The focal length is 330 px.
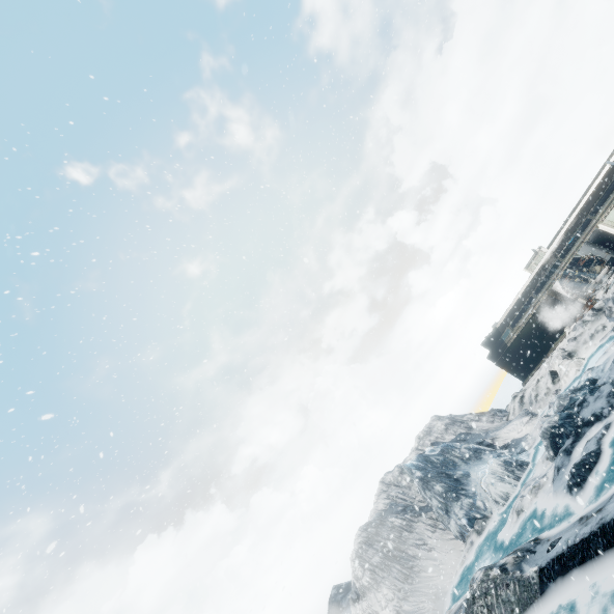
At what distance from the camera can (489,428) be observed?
89.5 ft

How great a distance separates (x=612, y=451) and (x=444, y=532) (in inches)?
535

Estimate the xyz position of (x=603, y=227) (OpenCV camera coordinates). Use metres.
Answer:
(21.80, -5.78, 23.69)

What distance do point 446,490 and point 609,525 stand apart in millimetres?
14983

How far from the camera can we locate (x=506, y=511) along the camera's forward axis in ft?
56.5

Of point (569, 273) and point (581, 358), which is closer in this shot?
point (581, 358)

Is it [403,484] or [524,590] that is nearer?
[524,590]

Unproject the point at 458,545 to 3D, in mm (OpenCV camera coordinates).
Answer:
(9246, 14384, 19568)

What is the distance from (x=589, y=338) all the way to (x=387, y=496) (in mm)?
19058

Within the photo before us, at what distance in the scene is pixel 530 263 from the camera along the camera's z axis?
31969 mm

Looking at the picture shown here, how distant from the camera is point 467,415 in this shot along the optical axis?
29.9m

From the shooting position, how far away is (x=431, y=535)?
21.4 m

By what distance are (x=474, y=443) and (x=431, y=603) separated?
39.1ft

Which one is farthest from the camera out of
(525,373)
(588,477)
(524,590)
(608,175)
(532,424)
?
(525,373)

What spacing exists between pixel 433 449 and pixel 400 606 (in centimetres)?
1217

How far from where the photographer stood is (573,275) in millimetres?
32125

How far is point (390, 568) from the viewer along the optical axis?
65.8 feet

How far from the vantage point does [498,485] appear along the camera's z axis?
18234 millimetres

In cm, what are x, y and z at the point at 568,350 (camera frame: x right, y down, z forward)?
(1872, 310, 2298)

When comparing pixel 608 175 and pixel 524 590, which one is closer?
pixel 524 590

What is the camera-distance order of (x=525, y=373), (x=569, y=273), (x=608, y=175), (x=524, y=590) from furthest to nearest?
(x=569, y=273), (x=525, y=373), (x=608, y=175), (x=524, y=590)

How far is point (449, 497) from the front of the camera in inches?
847

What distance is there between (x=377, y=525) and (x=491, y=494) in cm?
908
